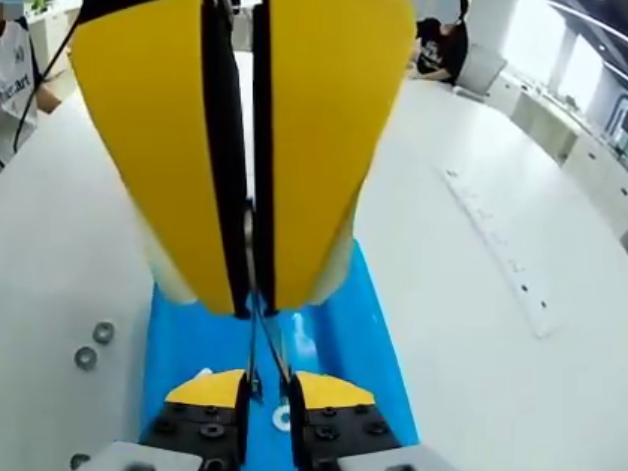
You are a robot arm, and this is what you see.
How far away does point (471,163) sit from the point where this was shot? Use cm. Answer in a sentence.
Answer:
The estimated depth of point (471,163) from the camera is 48.1 centimeters.
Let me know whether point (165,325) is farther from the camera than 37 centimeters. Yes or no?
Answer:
No.
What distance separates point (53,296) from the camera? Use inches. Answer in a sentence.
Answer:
The camera sees point (53,296) at a depth of 6.6 inches.
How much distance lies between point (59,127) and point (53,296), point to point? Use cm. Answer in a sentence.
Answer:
As the crow flies, point (59,127) to point (53,296) is 29.0 centimeters.
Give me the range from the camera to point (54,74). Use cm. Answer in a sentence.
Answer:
Point (54,74) lies at roughly 210.8 centimeters from the camera.
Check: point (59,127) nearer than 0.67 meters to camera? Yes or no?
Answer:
Yes.
